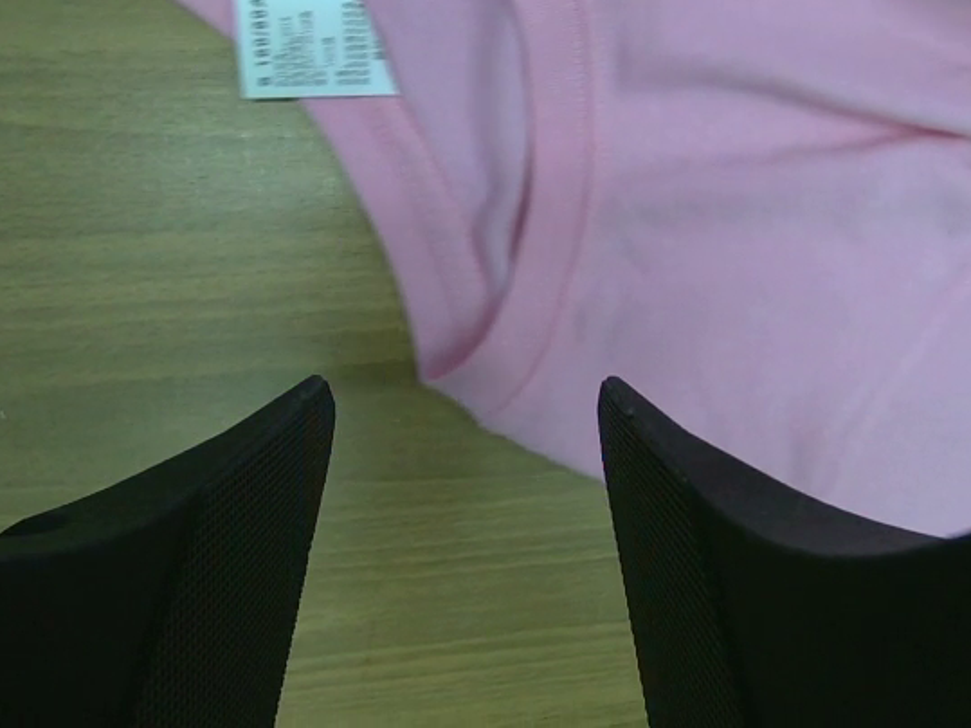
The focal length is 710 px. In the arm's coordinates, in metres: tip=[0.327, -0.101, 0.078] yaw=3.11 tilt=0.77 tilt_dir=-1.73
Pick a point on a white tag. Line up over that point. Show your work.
White tag: at (308, 38)
Spot straight below the gripper: (444, 344)
Offset right in the image ≈ -0.037 m
Offset up in the image ≈ 0.087 m
Image right, in the arm's axes = (cos(yaw), sin(yaw)) = (cos(3.11), sin(3.11)) = (-1.000, 0.032)
Image up, in the arm's axes = (-sin(yaw), cos(yaw)) = (-0.032, -1.000)
Move = offset right × image right + offset up × image up = -0.037 × (-1.000, 0.032) + 0.087 × (-0.032, -1.000) = (0.034, -0.088) m
Target = tip + move = (0.327, -0.101) + (0.034, -0.088) = (0.361, -0.189) m
Length of the move = √(0.034² + (-0.088)²) = 0.094 m
Lined up before the move (within 0.02 m)? 0.094 ≥ 0.02, so no
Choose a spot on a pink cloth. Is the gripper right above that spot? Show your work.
Pink cloth: at (721, 137)
Spot straight below the gripper: (444, 344)
Offset right in the image ≈ 0.083 m
Offset up in the image ≈ 0.062 m
Image right, in the arm's axes = (cos(yaw), sin(yaw)) = (cos(3.11), sin(3.11)) = (-1.000, 0.032)
Image up, in the arm's axes = (-sin(yaw), cos(yaw)) = (-0.032, -1.000)
Move = offset right × image right + offset up × image up = 0.083 × (-1.000, 0.032) + 0.062 × (-0.032, -1.000) = (-0.085, -0.059) m
Target = tip + move = (0.327, -0.101) + (-0.085, -0.059) = (0.242, -0.160) m
Length of the move = √((-0.085)² + (-0.059)²) = 0.103 m
Lined up (within 0.02 m)? 0.103 ≥ 0.02, so no
